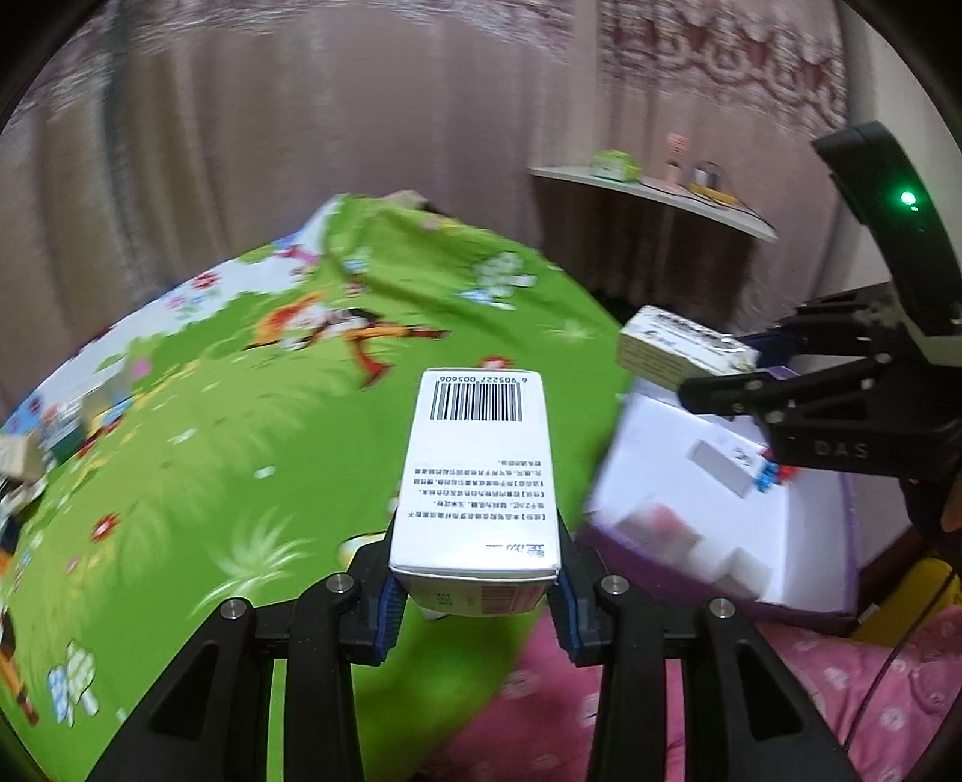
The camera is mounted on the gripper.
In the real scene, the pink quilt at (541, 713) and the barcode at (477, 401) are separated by 0.18 m, point to point.
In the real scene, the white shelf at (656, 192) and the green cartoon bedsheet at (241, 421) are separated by 0.99 m, point to point.
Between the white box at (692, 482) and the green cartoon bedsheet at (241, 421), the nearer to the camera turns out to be the green cartoon bedsheet.
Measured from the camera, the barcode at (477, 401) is 0.11 m away.
